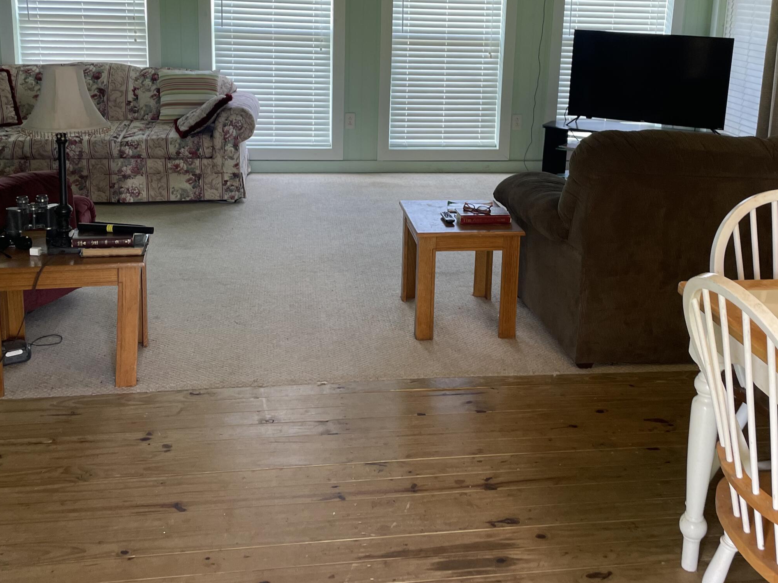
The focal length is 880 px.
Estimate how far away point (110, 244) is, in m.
3.137
